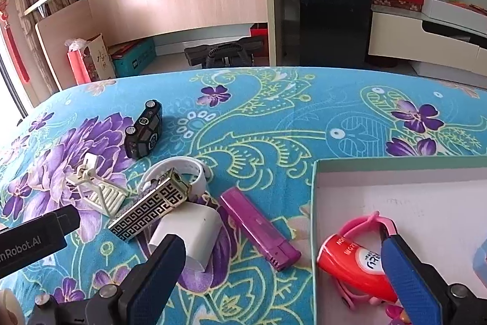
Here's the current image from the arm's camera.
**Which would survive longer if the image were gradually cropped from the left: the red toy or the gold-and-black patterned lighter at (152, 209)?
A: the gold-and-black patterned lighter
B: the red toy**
B

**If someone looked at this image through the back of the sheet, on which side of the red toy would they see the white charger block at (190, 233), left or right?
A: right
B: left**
A

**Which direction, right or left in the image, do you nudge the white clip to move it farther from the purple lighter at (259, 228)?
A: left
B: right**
A

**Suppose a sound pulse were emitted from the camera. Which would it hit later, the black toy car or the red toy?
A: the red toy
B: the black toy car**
B

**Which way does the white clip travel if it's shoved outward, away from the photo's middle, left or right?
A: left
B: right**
A

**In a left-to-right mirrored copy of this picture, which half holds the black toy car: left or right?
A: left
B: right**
B

